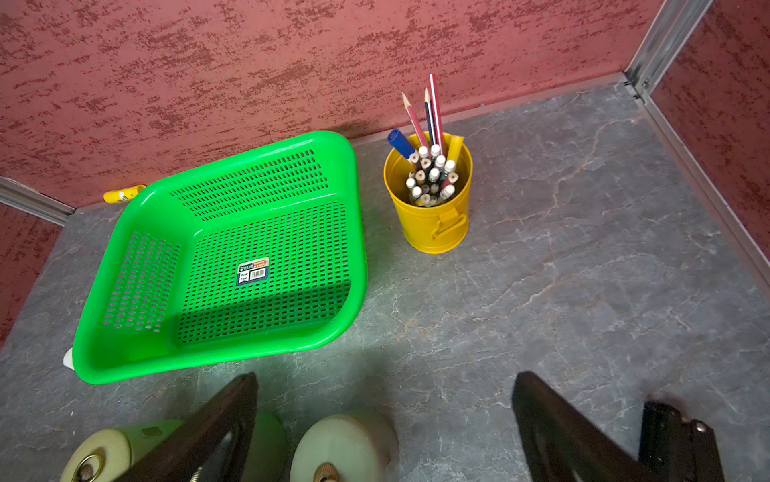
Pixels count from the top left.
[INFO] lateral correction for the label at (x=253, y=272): Left
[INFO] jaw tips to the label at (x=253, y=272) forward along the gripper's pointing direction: 28.9 centimeters
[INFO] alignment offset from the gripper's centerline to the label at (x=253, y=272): Left: 20.0 centimeters / down: 14.6 centimeters
